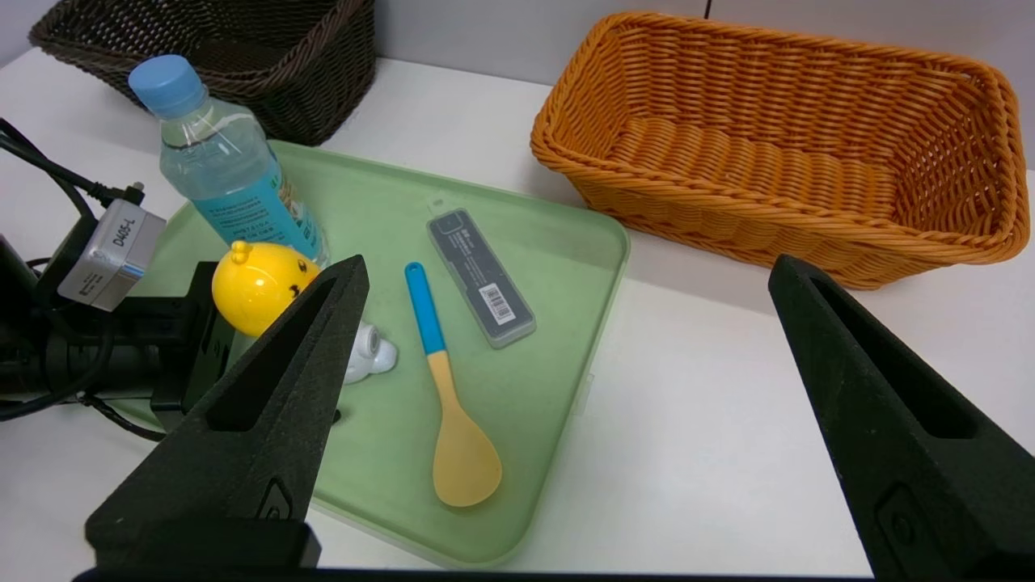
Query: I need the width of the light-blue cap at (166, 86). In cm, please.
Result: roughly 3.2 centimeters
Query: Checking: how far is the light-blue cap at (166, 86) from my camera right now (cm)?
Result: roughly 27.8 centimeters
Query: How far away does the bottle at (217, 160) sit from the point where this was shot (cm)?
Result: roughly 30.9 centimeters
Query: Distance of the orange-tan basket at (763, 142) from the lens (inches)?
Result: roughly 17.6 inches
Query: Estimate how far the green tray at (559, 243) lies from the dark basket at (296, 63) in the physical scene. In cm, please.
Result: roughly 25.3 centimeters
